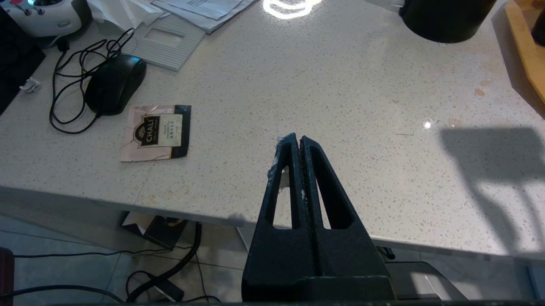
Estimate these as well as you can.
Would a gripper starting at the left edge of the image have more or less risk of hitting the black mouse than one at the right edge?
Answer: more
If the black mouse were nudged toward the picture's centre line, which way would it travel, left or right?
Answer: right
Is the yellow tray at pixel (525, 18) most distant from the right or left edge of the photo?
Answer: left
